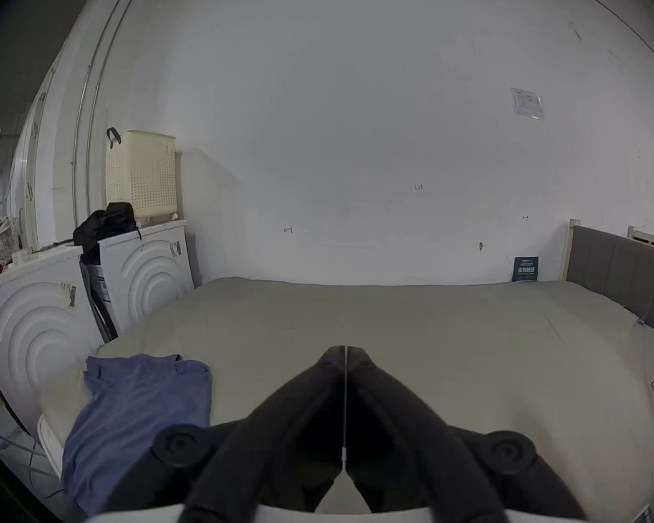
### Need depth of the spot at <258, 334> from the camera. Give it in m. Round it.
The camera sees the spot at <258, 334> at a depth of 0.71 meters.

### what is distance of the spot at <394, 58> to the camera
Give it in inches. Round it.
From where the picture was taken, the spot at <394, 58> is about 33 inches away.

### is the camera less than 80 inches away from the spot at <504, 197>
yes

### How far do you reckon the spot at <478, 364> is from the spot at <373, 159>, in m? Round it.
Measured in 3D, the distance from the spot at <478, 364> to the spot at <373, 159> is 0.92 meters.

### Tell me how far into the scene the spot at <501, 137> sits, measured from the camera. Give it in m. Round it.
Looking through the camera, the spot at <501, 137> is about 0.84 meters away.

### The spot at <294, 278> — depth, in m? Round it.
The camera is separated from the spot at <294, 278> by 1.23 meters.

